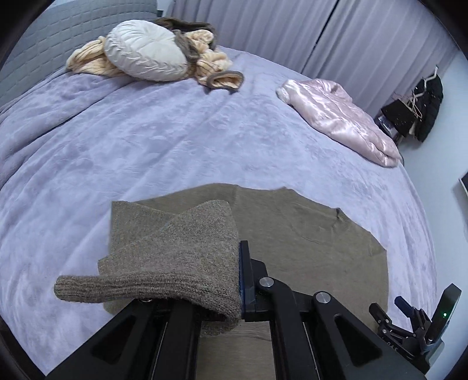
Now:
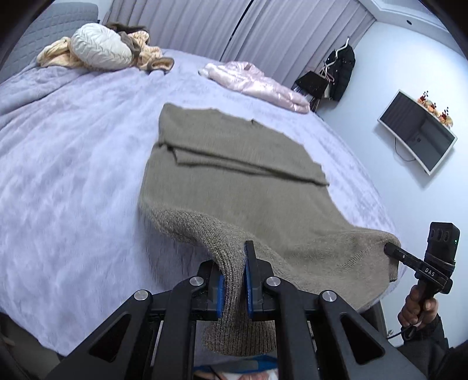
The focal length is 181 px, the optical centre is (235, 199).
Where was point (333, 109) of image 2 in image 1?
[415, 149]
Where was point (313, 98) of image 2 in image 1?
[397, 133]
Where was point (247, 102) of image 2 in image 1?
[336, 161]
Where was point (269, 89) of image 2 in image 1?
[362, 135]
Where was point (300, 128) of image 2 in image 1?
[389, 207]
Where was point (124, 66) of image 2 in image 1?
[177, 77]
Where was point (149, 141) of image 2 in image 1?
hidden
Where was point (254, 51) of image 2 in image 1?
[340, 66]
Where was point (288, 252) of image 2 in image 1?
out of view
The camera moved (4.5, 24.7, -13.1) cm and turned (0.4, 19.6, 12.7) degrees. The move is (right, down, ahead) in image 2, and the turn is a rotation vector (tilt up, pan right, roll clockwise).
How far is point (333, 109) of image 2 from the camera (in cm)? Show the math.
Match in image 1: (415, 149)
Lens distortion: too large to triangulate
Depth: about 180.1 cm
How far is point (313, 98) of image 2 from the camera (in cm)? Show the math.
Match in image 1: (397, 133)
Lens distortion: too large to triangulate
Depth: about 174.4 cm
